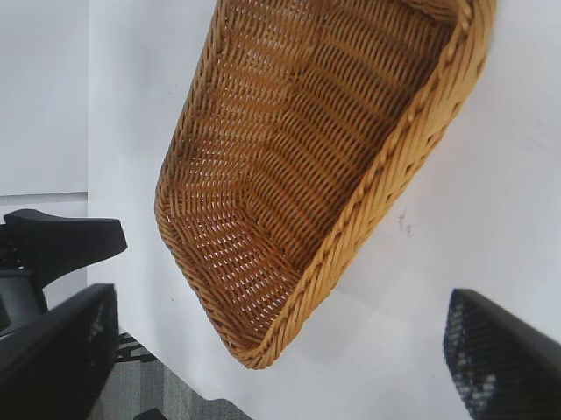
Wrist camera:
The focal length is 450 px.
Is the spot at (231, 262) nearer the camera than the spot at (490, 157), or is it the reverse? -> The spot at (490, 157).
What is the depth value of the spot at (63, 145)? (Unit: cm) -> 75.2 cm.
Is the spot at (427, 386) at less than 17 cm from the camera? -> No.
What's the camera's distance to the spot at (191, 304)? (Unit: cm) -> 52.4 cm.
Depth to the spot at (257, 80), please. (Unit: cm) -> 36.6 cm.
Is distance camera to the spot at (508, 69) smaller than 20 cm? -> No.
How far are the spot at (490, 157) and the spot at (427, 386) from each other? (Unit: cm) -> 15.8 cm.
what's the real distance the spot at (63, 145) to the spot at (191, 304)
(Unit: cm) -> 40.4 cm.
